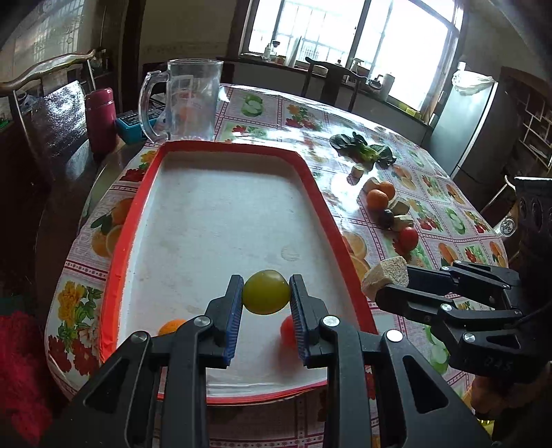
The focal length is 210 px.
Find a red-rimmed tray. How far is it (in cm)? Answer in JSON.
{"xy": [213, 212], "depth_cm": 23.2}
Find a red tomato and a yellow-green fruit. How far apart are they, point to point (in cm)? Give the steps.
Red tomato: at (407, 235), depth ≈ 25.0 cm
Yellow-green fruit: at (265, 294), depth ≈ 10.8 cm
Gap across the image ≈ 20.0 cm
Depth gap = 25.0 - 10.8 = 14.2 cm
Straight-line distance = sqrt(gap across the image^2 + depth gap^2) = sqrt(20.0^2 + 14.2^2) = 24.5 cm
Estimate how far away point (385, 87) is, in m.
1.258
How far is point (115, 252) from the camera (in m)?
0.138
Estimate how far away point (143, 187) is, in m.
0.202
